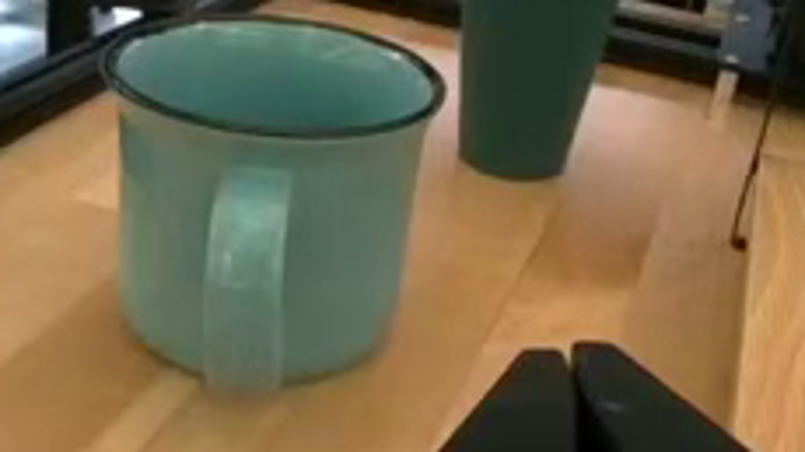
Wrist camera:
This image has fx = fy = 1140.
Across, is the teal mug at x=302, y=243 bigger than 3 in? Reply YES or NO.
YES
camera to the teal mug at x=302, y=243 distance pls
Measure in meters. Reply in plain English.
The depth of the teal mug at x=302, y=243 is 0.351 m.
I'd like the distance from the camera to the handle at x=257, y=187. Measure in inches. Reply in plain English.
The handle at x=257, y=187 lies at roughly 13.1 in from the camera.
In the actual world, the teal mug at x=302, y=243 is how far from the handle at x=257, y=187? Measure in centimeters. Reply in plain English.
The teal mug at x=302, y=243 and the handle at x=257, y=187 are 2.7 cm apart.
